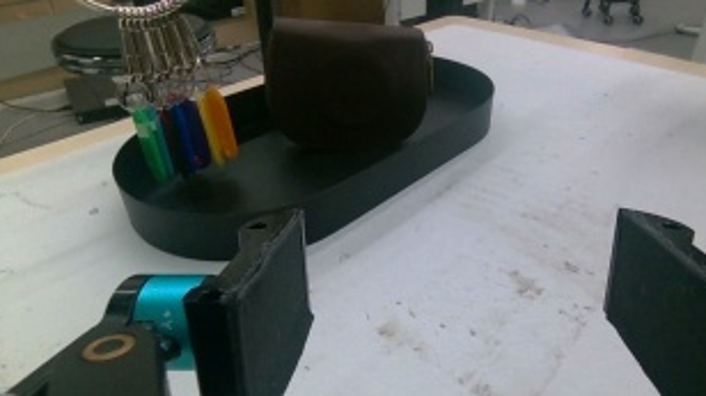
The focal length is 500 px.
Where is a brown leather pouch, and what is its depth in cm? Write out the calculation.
Pixel: (344, 69)
Endpoints: (267, 83), (429, 83)
Apparent size = 429 - 267 = 162 px
Real size ≈ 10.8 cm
Distance = focal length * real size / apparent size = 500 * 10.8 / 162 = 33.3 cm
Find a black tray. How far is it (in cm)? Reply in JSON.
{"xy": [207, 218], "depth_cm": 24.8}
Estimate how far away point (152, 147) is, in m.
0.287
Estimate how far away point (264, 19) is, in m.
0.354
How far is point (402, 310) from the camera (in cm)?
24.0
